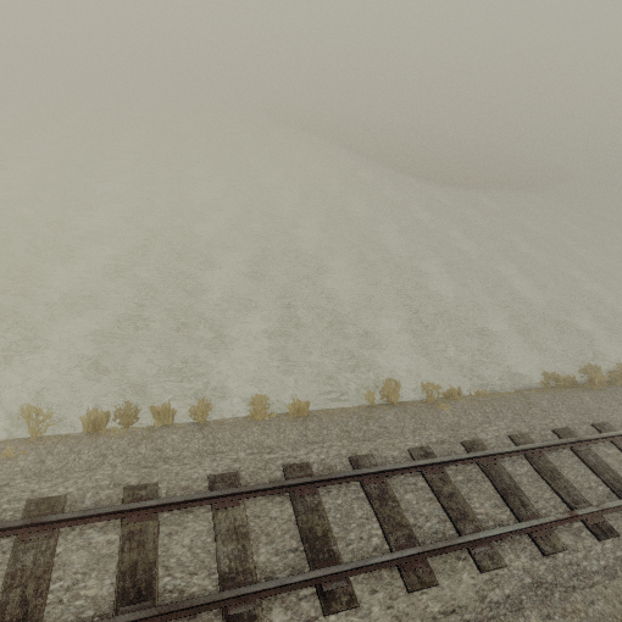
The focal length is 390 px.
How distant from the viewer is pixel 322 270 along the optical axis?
1758 centimetres

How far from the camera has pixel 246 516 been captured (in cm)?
655

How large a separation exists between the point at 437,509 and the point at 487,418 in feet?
11.7

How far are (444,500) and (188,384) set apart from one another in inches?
258

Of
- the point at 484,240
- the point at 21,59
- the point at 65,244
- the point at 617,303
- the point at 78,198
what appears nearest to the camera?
the point at 65,244

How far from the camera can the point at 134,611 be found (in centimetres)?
500

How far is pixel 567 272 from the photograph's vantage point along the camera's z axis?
23663 millimetres

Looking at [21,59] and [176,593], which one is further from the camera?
[21,59]

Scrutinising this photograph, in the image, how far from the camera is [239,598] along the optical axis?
5.51 meters

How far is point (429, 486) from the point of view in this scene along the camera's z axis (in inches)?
310

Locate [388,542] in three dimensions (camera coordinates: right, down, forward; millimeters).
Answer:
(1316, 3948, 6704)

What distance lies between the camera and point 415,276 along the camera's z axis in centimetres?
1891

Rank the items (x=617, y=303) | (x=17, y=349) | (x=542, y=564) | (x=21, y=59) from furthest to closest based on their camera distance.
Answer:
(x=21, y=59) → (x=617, y=303) → (x=17, y=349) → (x=542, y=564)

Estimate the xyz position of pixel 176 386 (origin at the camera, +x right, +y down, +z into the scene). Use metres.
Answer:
(-3.52, 1.96, 10.03)

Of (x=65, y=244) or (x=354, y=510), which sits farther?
(x=65, y=244)

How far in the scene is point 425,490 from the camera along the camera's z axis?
25.6 ft

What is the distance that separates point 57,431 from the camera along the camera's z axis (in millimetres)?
8277

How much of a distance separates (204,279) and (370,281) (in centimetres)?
724
